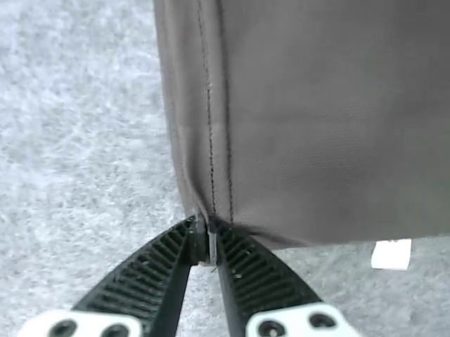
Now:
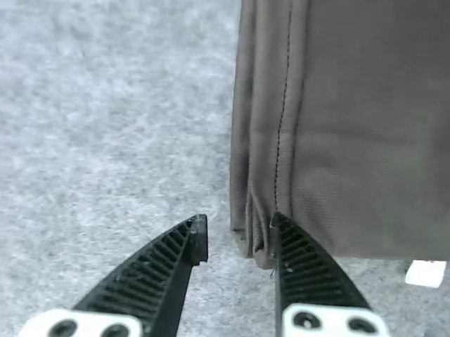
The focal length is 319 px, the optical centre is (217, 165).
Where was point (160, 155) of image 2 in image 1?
[103, 163]
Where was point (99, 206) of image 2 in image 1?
[53, 221]
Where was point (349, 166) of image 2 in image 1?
[294, 154]
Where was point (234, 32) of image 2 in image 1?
[153, 27]
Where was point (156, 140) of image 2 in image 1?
[95, 148]
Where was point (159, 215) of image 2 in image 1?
[114, 223]
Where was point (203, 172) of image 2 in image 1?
[150, 175]
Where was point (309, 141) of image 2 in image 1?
[249, 132]
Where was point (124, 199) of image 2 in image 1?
[76, 210]
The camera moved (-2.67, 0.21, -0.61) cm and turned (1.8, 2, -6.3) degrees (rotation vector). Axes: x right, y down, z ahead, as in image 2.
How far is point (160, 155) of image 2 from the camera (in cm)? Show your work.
Same point in image 1: (103, 163)
Lens distortion: small
Without the rotation = (103, 163) rotated by (-1.8, -2, 6.3) degrees = (91, 160)
Shift in x = 91 - 160 = -69 px
Pixels from centre = 91 - 217 = -126 px
Depth = (focal length * move right - pixels from centre * move ahead) / shift = (319 * (-2.67) - (-126) * (-0.61)) / (-69) = (-851.73 - 76.86) / (-69) = -928.59 / (-69) = 13.5 cm
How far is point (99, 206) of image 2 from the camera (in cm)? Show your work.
Same point in image 1: (53, 221)
Lens distortion: small
Without the rotation = (53, 221) rotated by (-1.8, -2, 6.3) degrees = (32, 213)
Shift in x = 32 - 99 = -67 px
Pixels from centre = 32 - 217 = -185 px
Depth = (focal length * move right - pixels from centre * move ahead) / shift = (319 * (-2.67) - (-185) * (-0.61)) / (-67) = (-851.73 - 112.85) / (-67) = -964.58 / (-67) = 14.4 cm
